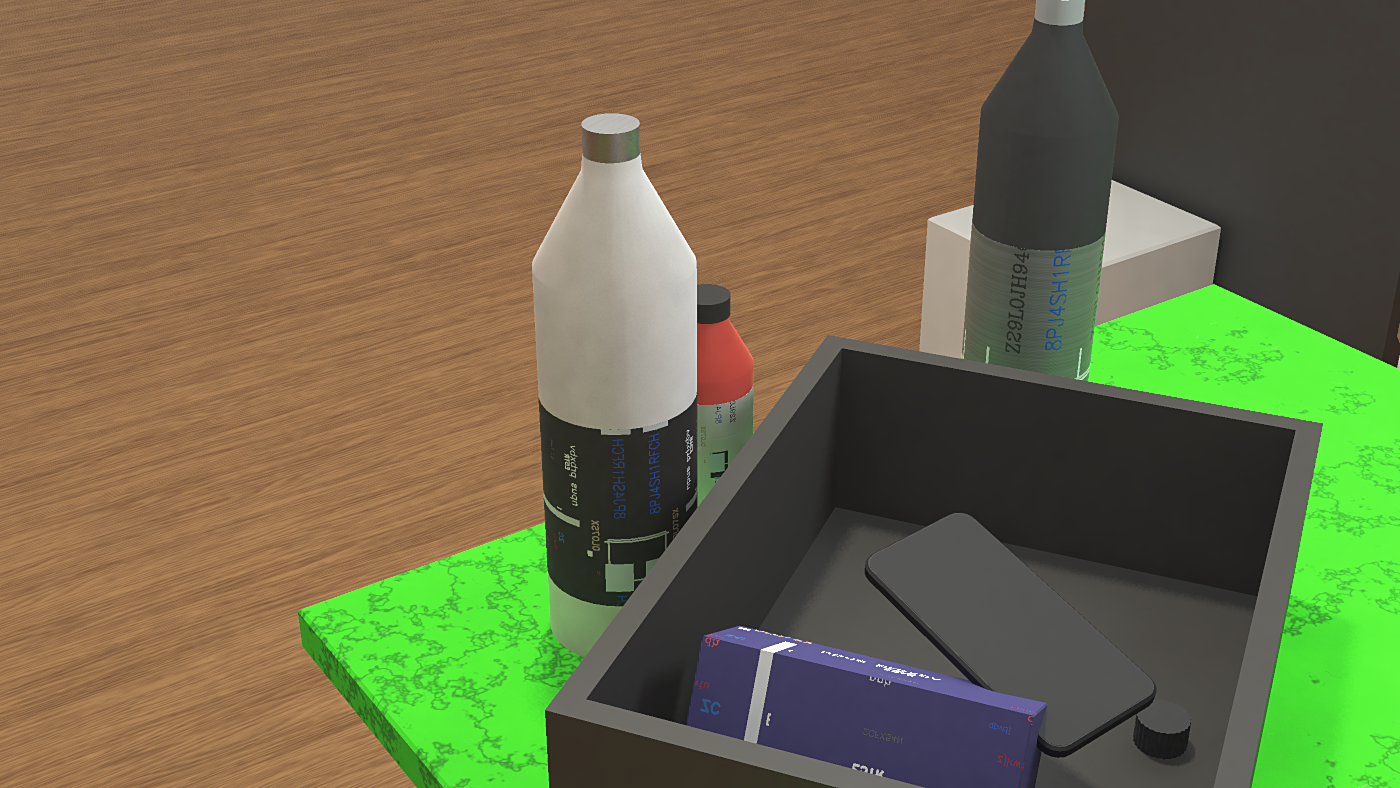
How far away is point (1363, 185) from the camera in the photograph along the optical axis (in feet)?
7.517

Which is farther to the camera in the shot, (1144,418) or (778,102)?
(778,102)

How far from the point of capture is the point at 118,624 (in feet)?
6.908

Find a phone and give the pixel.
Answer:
(1010, 630)

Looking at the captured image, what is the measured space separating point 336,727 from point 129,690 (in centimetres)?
25.0

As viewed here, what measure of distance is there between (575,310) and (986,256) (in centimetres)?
36.3

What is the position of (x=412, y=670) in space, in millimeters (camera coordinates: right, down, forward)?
(-164, 158, 1027)

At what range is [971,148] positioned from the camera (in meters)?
3.444

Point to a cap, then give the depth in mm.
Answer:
[1162,730], 949 mm

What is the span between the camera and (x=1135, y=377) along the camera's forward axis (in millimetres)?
1334

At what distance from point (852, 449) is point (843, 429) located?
0.58 inches

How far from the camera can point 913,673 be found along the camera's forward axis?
883 mm

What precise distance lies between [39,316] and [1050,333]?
2.065m

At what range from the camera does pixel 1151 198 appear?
2.575 meters

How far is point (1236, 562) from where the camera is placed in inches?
42.50

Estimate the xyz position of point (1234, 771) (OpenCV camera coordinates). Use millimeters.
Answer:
(229, 162, 771)

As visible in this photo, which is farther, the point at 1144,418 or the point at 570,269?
the point at 1144,418

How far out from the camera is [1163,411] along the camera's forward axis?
1053 mm
